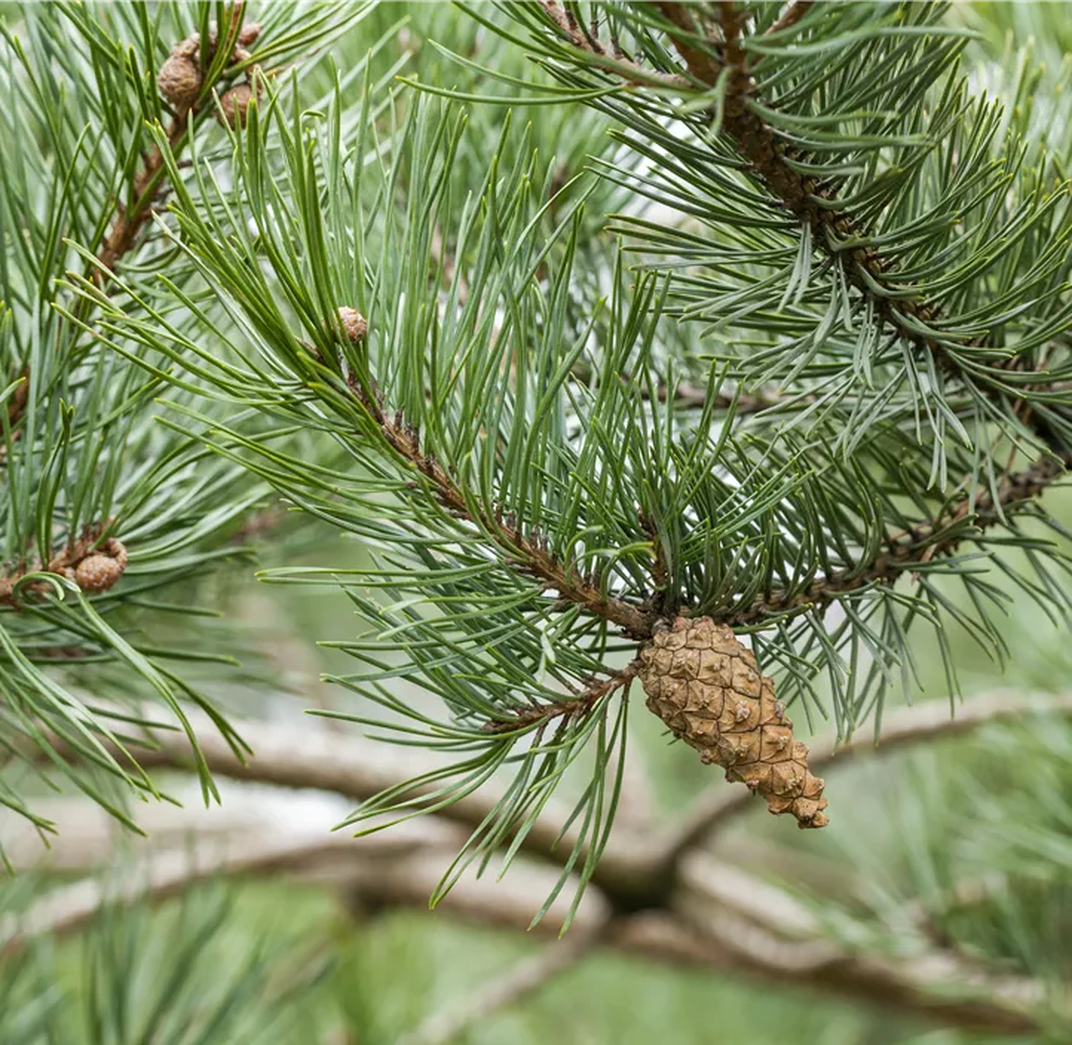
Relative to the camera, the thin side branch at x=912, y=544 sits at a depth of 37.4 cm.
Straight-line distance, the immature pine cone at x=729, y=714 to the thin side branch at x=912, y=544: 7.1 cm.
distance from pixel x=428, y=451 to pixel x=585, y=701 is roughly 5.8 cm
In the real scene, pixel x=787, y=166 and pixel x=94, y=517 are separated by 16.1 cm, point to point.
